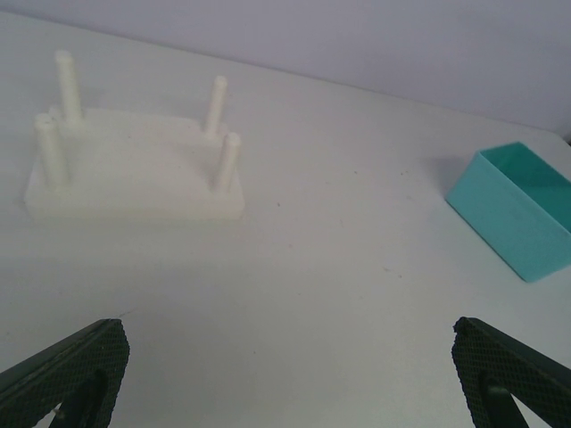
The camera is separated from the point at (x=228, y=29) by 45.5 centimeters.
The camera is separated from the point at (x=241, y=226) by 30.1 centimeters.
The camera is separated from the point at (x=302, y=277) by 28.6 centimeters.
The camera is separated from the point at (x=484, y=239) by 39.5 centimeters.
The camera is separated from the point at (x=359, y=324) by 27.4 centimeters.
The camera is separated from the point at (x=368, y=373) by 25.0 centimeters.
